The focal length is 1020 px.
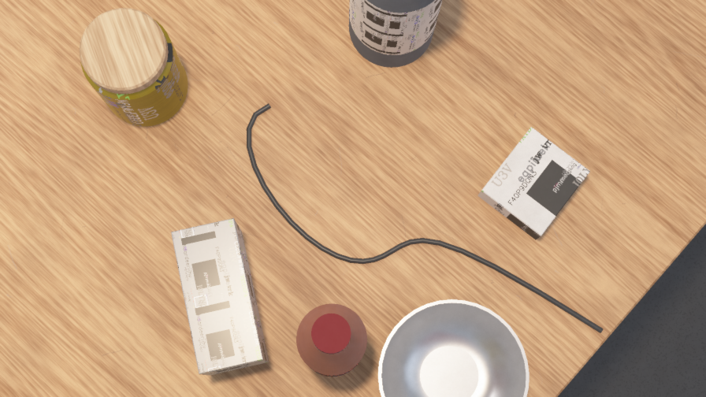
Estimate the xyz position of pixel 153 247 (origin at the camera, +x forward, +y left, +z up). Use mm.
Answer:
(1011, 198, -49)

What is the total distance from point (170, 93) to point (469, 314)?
35.6cm

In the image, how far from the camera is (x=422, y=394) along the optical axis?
985 millimetres

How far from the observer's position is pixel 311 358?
840 millimetres

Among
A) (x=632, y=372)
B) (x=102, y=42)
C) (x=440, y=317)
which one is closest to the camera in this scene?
(x=102, y=42)

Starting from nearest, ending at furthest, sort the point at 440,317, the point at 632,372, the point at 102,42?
the point at 102,42 < the point at 440,317 < the point at 632,372

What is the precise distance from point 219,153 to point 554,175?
1.097ft

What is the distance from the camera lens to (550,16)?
3.485 ft

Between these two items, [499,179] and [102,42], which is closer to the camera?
[102,42]

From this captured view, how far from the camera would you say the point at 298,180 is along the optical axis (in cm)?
102.6

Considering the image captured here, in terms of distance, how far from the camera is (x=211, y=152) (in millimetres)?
1030

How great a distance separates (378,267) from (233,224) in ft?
0.527

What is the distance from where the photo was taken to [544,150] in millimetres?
1006

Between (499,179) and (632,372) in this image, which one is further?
(632,372)

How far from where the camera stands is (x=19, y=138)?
3.379ft

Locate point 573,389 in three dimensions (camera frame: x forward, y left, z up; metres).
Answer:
(1.847, -0.399, -0.346)

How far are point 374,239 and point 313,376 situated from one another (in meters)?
0.148

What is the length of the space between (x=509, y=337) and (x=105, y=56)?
0.455m

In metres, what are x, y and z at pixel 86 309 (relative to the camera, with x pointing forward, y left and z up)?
(0.999, 0.261, -0.108)

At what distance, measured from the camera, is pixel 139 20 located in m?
0.927

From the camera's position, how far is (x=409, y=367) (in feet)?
3.240

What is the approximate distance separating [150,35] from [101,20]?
48mm

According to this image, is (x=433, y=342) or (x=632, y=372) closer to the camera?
(x=433, y=342)
